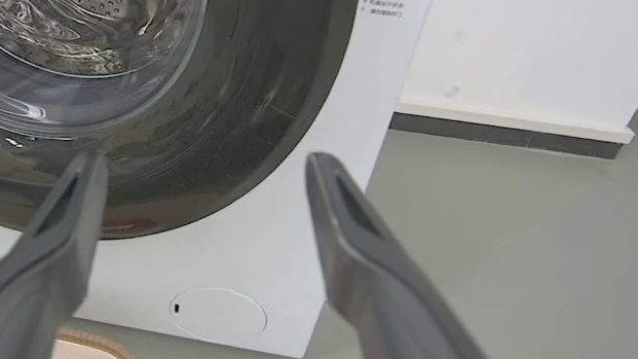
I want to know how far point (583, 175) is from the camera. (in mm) Approximately 1140 mm.
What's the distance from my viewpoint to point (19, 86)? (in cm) Approximately 41.1 cm.
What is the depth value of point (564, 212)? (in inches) Approximately 40.8 in.
